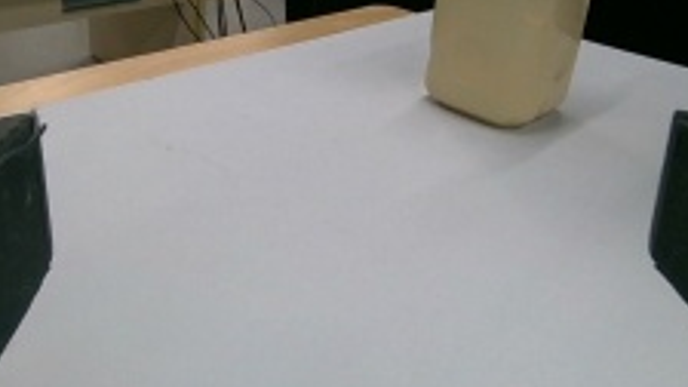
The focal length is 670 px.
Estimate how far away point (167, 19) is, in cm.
183.7
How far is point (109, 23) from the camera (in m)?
2.081
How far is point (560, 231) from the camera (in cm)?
33.3
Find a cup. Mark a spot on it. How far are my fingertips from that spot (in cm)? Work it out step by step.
Where the fingertips would meet: at (333, 145), depth ≈ 11.4 cm
Cup: at (511, 32), depth ≈ 41.3 cm
Ahead = object depth − fingertip depth = 41.3 − 11.4 = 29.9 cm
Right of the fingertips ≈ 13.5 cm
Down from the fingertips ≈ -5.0 cm
Straight-line distance = √(ahead² + right² + down²) = √(29.9² + 13.5² + (-5.0)²) = 33.2 cm
